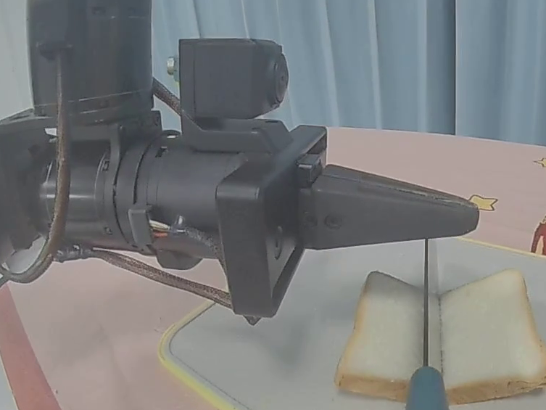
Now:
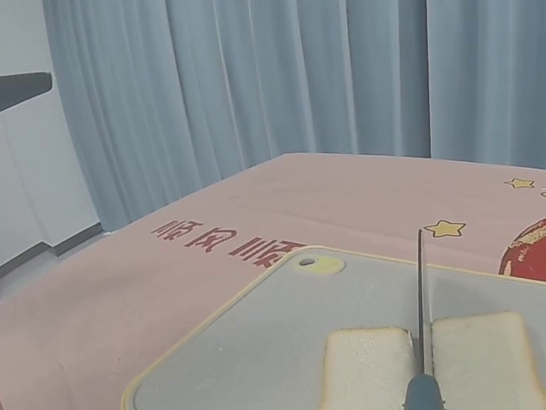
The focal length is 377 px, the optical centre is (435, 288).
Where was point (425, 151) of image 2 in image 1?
[451, 123]
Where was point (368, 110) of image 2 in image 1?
[394, 87]
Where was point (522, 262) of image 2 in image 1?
out of view
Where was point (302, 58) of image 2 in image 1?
[328, 33]
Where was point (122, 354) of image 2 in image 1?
[164, 313]
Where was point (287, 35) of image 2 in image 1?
[313, 10]
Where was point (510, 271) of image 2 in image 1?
[543, 245]
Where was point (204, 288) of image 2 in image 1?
hidden
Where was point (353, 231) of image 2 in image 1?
hidden
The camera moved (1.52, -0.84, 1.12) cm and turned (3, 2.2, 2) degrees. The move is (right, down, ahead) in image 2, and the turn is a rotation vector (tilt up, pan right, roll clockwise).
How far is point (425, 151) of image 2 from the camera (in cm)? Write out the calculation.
Same point in image 1: (451, 123)
Lens distortion: too large to triangulate
Depth by eye ≈ 108.6 cm
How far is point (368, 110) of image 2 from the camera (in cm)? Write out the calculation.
Same point in image 1: (394, 87)
Lens distortion: too large to triangulate
Depth by eye ≈ 107.6 cm
